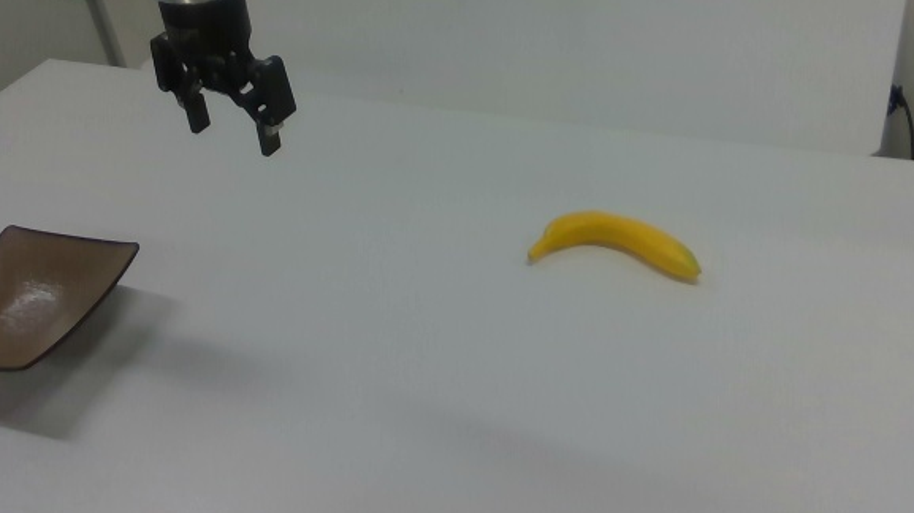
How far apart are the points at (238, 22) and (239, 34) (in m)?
0.010
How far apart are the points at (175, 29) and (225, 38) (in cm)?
4.4
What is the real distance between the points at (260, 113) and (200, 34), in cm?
9.5
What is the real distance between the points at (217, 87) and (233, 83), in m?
0.025
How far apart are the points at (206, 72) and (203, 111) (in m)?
0.078
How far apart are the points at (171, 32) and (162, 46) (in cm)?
6.6
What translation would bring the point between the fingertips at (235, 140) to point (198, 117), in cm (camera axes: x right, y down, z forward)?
-3.9, -2.2, 1.1
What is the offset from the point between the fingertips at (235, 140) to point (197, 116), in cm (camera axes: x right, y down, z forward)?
-4.0, -2.4, 0.8
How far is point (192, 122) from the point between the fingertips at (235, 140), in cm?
4.7
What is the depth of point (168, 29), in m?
0.854
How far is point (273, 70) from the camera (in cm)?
86.9
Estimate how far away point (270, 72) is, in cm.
86.6
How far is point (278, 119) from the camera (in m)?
0.883
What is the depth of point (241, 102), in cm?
88.7
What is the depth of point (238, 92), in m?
0.886
